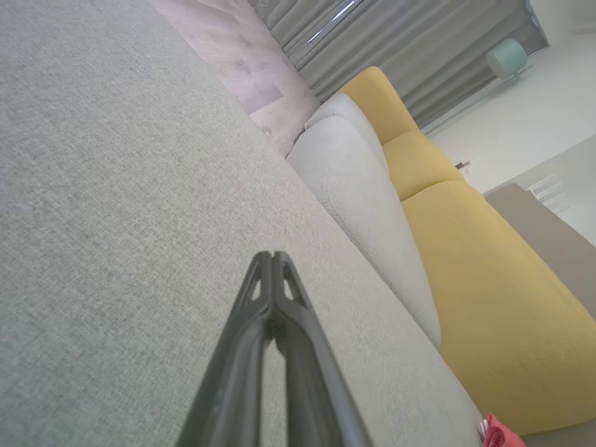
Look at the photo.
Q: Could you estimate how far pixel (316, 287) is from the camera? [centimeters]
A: approximately 27.6 cm
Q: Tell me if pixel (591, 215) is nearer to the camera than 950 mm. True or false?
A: false
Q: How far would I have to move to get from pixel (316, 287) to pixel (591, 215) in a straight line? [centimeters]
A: approximately 197.6 cm
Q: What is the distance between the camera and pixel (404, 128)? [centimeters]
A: approximately 266.0 cm
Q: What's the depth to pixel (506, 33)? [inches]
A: approximately 119.8 in
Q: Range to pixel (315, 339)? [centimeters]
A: approximately 6.9 cm
